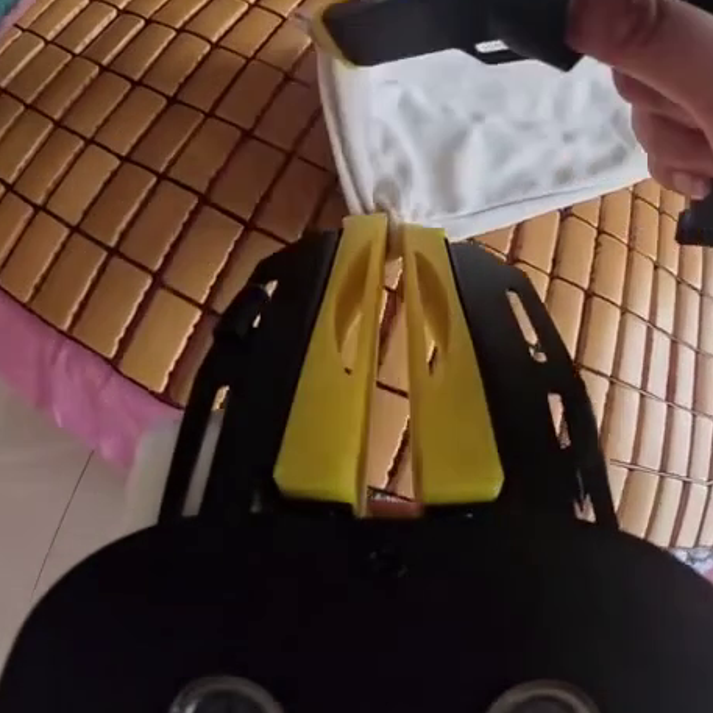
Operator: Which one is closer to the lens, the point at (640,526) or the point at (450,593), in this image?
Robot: the point at (450,593)
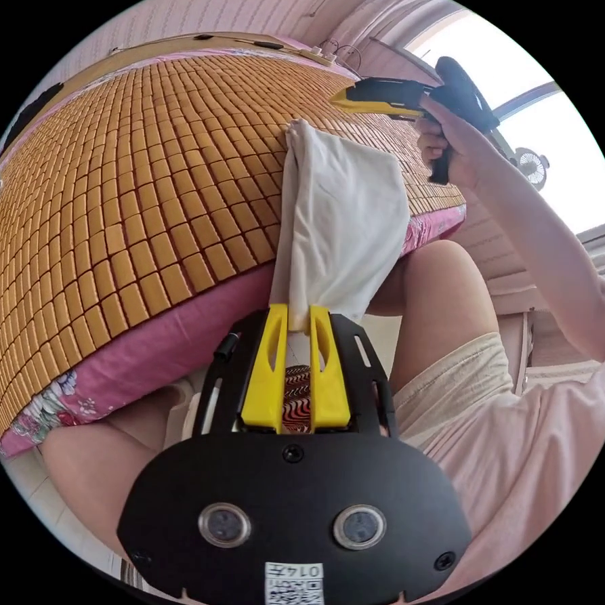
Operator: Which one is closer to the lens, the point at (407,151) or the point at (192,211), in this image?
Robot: the point at (192,211)
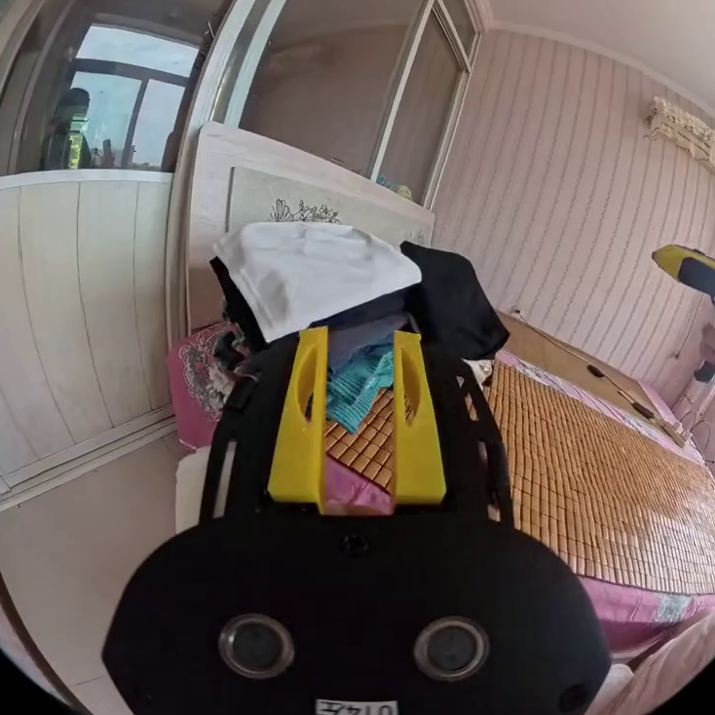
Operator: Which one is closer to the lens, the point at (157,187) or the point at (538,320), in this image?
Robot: the point at (157,187)
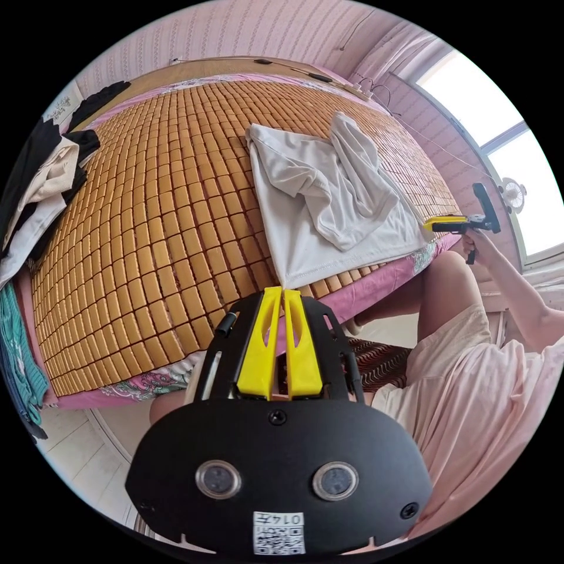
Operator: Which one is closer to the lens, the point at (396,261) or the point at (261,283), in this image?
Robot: the point at (261,283)
